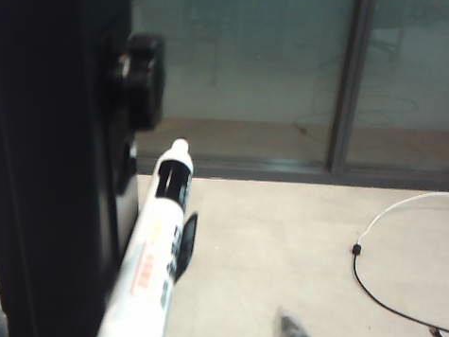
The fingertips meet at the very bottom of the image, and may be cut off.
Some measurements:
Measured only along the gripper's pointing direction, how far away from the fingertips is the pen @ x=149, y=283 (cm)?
1.7 centimetres more.
